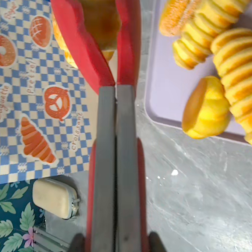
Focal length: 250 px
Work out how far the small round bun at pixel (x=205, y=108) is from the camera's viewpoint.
314 millimeters.
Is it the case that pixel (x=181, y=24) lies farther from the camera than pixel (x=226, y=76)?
Yep.
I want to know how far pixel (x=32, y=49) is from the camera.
375 millimeters.
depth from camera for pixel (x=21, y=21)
369 millimeters.
